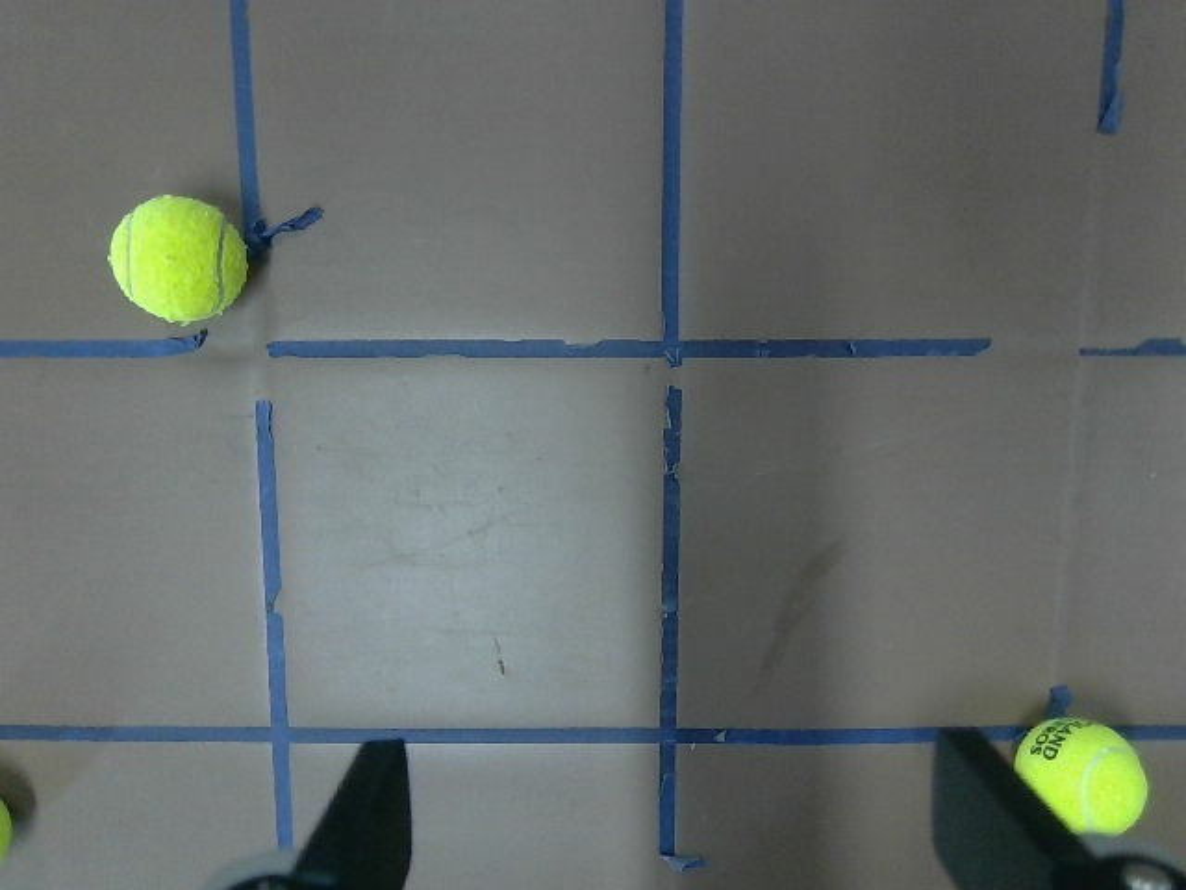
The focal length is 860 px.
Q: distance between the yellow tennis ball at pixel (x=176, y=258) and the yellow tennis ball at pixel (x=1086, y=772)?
Looks like 0.559 meters.
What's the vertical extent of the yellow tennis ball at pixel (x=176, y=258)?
It stands 0.060 meters high.
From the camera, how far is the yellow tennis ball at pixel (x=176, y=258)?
0.434 meters from the camera.
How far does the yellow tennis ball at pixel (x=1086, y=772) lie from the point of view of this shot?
I'd estimate 0.474 meters.
